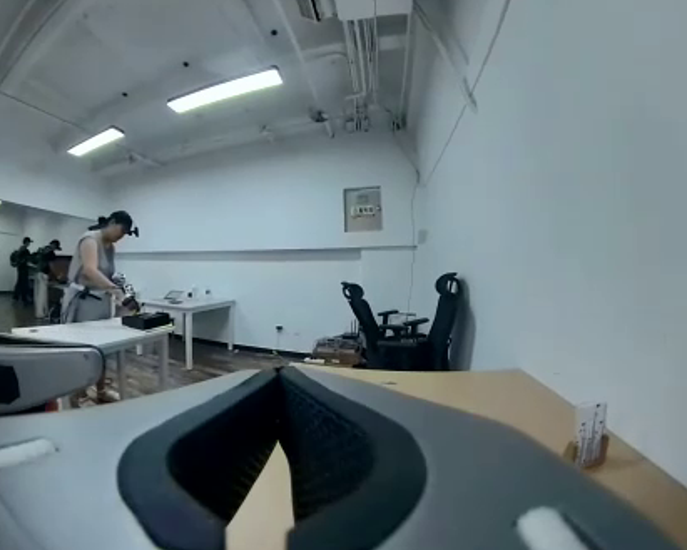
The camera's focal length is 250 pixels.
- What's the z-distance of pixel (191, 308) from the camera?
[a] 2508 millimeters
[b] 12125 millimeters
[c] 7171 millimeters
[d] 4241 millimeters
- a
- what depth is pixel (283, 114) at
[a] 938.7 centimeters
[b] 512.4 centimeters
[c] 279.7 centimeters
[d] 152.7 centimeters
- c
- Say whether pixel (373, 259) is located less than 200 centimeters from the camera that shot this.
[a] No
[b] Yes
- a
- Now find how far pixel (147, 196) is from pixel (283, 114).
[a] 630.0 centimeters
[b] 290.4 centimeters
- b
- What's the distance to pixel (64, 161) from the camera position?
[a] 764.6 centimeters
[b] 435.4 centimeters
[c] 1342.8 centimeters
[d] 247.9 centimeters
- d
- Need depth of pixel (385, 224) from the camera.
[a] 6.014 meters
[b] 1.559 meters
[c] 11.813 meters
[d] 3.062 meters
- d
